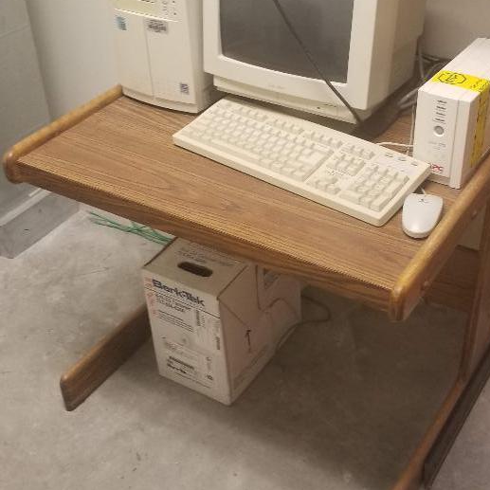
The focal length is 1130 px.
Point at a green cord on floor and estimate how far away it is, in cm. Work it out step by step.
Pixel: (130, 227)
Opposite edges: (88, 215), (170, 241)
Size in the image = √((170 - 88)² + (241 - 215)²) = 86 px
Physical size ≈ 23.6 cm
Distance from the camera = focal length × physical size / size in the image = 1130 × 23.6 / 86 = 310.1 cm
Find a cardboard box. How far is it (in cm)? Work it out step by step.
Pixel: (215, 317)
Opposite edges: (151, 261), (265, 364)
Size in the image = √((265 - 151)² + (364 - 261)²) = 154 px
Physical size ≈ 33.7 cm
Distance from the camera = focal length × physical size / size in the image = 1130 × 33.7 / 154 = 247.3 cm
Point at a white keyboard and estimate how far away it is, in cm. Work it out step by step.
Pixel: (305, 159)
Opposite edges: (185, 126), (412, 191)
Size in the image = √((412 - 185)² + (191 - 126)²) = 236 px
Physical size ≈ 42.7 cm
Distance from the camera = focal length × physical size / size in the image = 1130 × 42.7 / 236 = 204.5 cm
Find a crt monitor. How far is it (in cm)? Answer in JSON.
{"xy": [319, 6], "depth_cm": 203.6}
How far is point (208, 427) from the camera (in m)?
2.477
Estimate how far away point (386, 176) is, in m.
1.960
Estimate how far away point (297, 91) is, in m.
2.114
